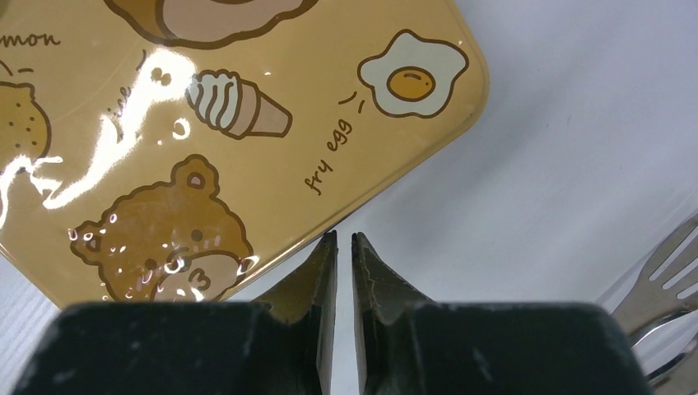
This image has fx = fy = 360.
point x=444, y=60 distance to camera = 15.8 centimetres
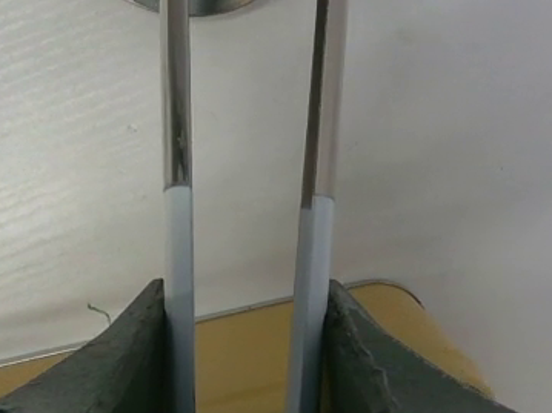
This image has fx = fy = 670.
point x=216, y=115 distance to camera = 20.0 centimetres
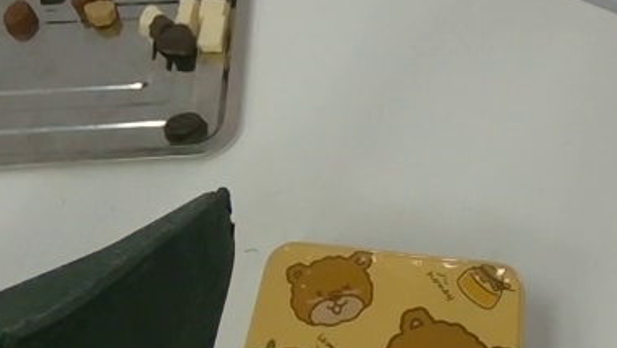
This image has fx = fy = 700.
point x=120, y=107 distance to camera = 67.1 centimetres
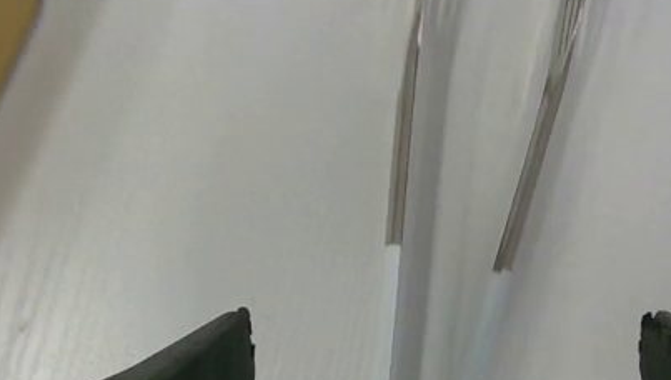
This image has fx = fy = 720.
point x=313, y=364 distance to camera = 27.2 centimetres
